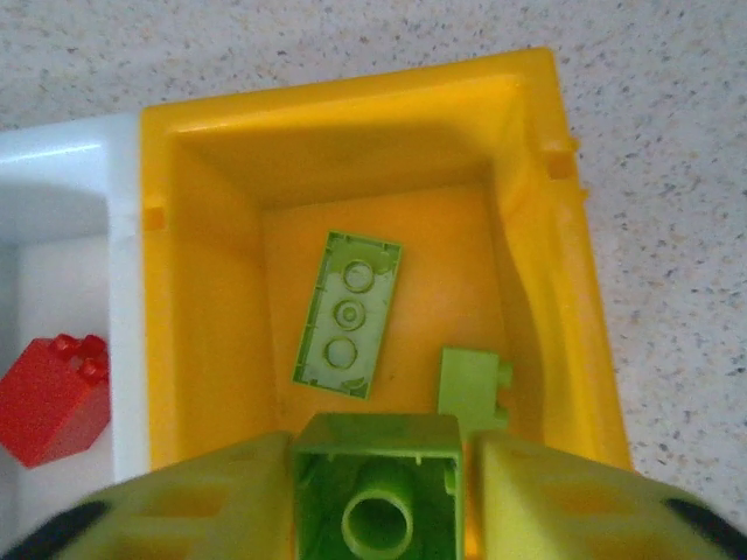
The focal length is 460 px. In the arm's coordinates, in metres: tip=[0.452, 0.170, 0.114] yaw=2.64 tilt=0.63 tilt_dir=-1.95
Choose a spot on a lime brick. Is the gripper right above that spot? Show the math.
Lime brick: at (376, 502)
Spot straight below the gripper: (382, 454)
Error right in the picture ~ 0.000 m
Error up in the picture ~ -0.006 m
Picture right, in the arm's axes = (cos(yaw), sin(yaw)) = (cos(2.64), sin(2.64)) = (-0.877, 0.481)
Picture up, in the arm's axes = (-sin(yaw), cos(yaw)) = (-0.481, -0.877)
Move = error right * picture right + error up * picture up = 0.000 * (-0.877, 0.481) + (-0.006) * (-0.481, -0.877) = (0.003, 0.005) m
New position = tip + move = (0.452, 0.170) + (0.003, 0.005) = (0.455, 0.175) m
Length of the move = sqrt(0.003**2 + 0.005**2) = 0.006 m
Lined up (within 0.02 m)? 0.006 < 0.02, so yes
